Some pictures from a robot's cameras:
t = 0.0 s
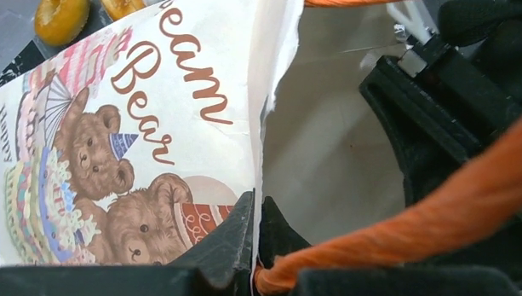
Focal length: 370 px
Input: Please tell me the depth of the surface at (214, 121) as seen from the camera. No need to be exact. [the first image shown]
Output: 6 in.
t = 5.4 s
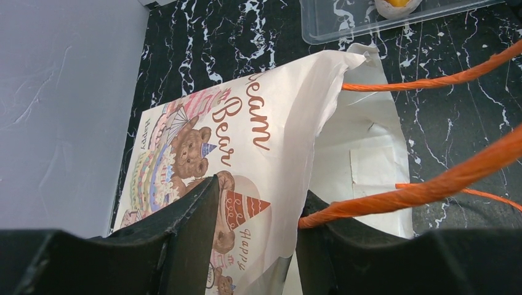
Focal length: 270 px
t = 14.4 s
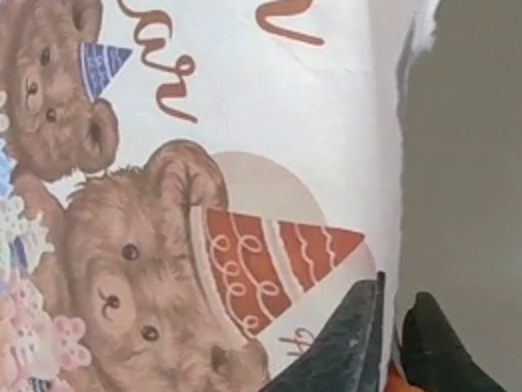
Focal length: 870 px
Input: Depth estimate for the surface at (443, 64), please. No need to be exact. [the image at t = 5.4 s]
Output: 13 in.
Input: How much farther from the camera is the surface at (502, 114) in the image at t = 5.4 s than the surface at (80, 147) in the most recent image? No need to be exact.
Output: 4 in.
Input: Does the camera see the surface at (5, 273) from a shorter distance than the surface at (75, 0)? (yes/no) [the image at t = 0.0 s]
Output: Yes.
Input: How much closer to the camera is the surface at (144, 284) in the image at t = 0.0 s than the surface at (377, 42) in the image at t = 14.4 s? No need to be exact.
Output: 4 in.
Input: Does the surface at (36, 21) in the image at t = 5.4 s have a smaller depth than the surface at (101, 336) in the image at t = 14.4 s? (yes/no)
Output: No.
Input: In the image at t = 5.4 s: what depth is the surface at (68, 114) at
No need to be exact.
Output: 17 in.
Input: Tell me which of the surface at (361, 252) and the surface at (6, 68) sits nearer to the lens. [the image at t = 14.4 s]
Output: The surface at (361, 252).
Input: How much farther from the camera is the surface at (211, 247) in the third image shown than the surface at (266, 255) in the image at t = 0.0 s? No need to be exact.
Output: 3 in.
